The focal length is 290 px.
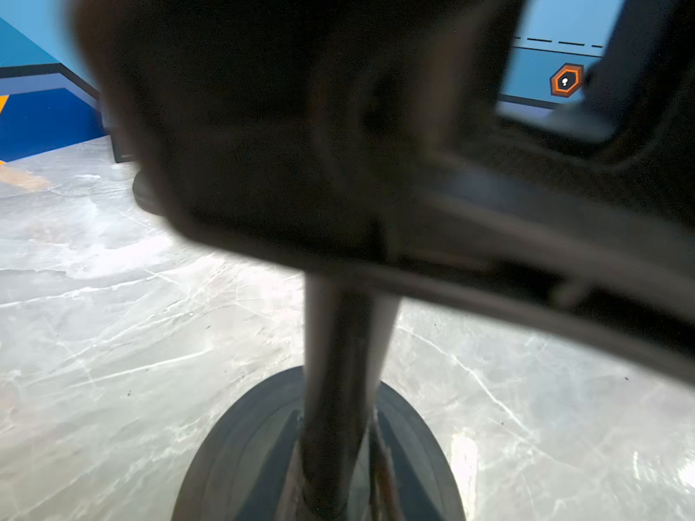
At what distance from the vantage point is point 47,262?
21.0 centimetres

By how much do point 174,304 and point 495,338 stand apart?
0.220 metres

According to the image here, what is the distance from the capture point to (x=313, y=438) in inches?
2.72

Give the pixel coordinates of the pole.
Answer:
(345, 334)

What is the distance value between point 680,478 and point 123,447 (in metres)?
0.268

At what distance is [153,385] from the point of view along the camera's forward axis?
153 millimetres

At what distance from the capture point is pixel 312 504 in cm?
7.8

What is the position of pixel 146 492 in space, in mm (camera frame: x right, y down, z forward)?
(-84, 91, 121)

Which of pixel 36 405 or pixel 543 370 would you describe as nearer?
pixel 36 405

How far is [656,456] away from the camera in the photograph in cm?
15.7

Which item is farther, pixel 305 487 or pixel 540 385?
pixel 540 385

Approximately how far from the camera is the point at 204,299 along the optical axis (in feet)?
0.656

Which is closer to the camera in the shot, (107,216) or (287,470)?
(287,470)

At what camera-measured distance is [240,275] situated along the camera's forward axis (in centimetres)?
22.1

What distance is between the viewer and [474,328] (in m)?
0.208

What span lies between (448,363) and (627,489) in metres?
0.091

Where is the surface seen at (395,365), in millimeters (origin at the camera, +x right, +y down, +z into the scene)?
(29, 59, 179)
